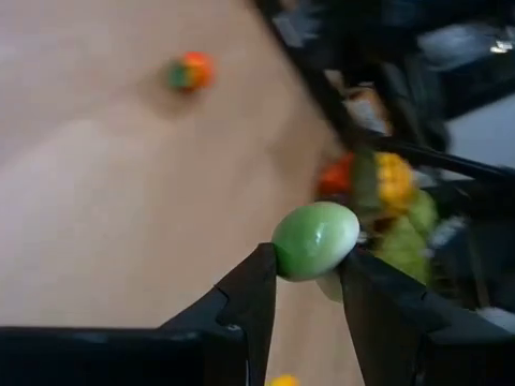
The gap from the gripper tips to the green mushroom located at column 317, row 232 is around 0.013 metres.
